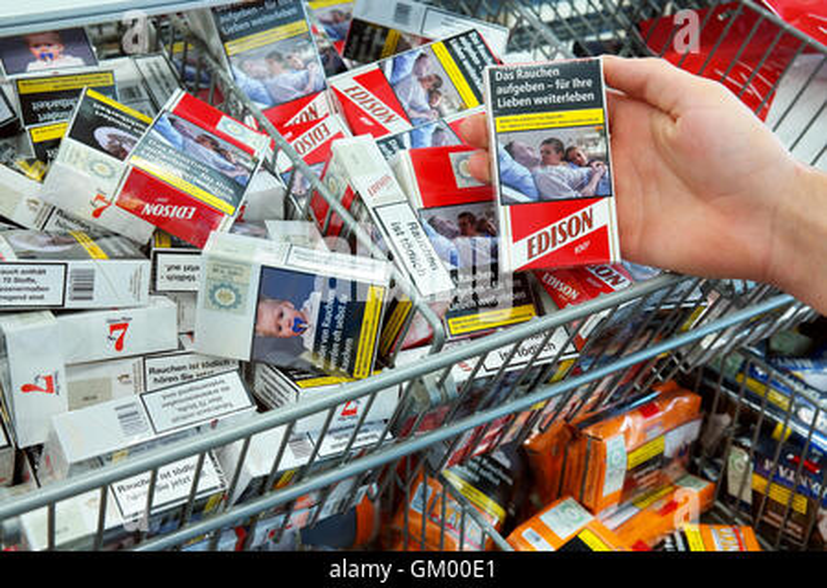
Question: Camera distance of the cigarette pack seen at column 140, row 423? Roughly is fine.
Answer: 51 cm

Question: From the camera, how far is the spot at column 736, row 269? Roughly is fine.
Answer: 57 cm

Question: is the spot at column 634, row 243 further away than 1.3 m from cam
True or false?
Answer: false

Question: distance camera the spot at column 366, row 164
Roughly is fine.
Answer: 56 cm

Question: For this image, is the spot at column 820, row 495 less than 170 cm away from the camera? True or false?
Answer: true

